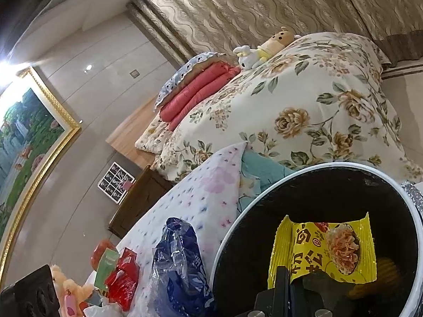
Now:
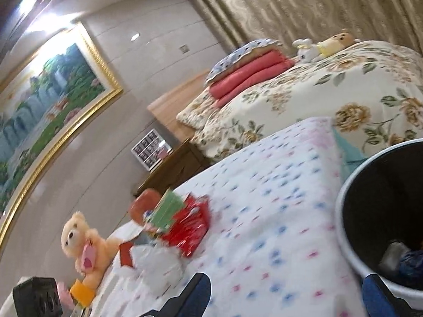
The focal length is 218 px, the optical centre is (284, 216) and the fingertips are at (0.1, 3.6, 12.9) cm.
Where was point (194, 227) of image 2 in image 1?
[126, 285]
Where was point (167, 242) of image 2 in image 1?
[110, 299]
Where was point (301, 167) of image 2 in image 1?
[192, 221]
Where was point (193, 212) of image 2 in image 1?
[119, 274]
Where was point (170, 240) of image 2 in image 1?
[111, 298]
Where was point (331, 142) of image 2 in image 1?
[232, 179]
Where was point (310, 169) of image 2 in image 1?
[197, 225]
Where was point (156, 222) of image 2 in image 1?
[97, 284]
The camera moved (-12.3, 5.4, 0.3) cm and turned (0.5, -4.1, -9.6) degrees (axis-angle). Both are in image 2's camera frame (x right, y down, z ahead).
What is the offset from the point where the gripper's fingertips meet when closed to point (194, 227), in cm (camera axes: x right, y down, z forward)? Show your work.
In image 1: (126, 285)
Lens distortion: too large to triangulate
Depth ≈ 27.9 cm
Right of the camera ≈ -12.3 cm
Down from the camera ≈ 1.6 cm
From the fingertips = (right, down, depth) - fingertips = (-12.3, 1.6, 27.9) - (0.1, 3.6, 12.9) = (-12.4, -2.0, 15.0) cm
Between the fingers? no
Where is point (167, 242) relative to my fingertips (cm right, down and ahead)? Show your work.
In image 1: (110, 299)
Lens distortion: too large to triangulate
Depth ≈ 26.6 cm
Right of the camera ≈ -16.1 cm
Down from the camera ≈ 3.5 cm
From the fingertips = (right, down, depth) - fingertips = (-16.1, 3.5, 26.6) - (0.1, 3.6, 12.9) = (-16.2, -0.1, 13.7) cm
Between the fingers? no
